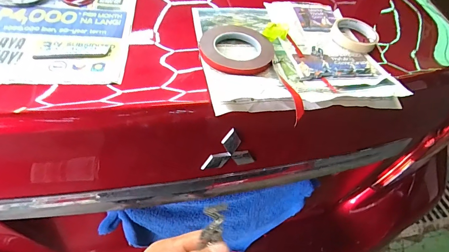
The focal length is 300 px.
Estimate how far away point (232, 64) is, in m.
0.50
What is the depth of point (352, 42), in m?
0.58
